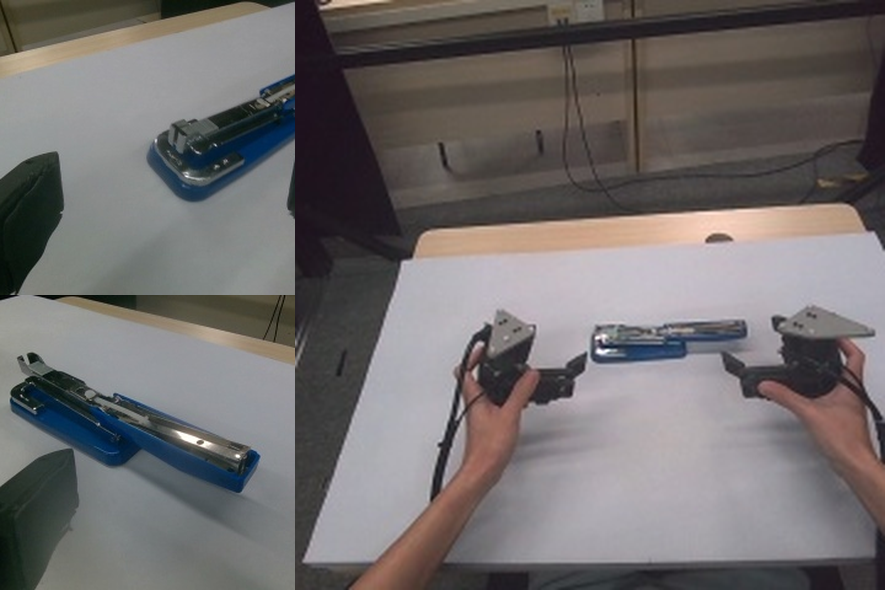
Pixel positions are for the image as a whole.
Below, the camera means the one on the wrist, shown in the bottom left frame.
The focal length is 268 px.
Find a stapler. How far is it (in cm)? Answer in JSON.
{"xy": [125, 424], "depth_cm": 17.0}
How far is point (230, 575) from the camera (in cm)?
13.2
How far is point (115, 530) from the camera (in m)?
0.150
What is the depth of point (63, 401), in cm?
20.4
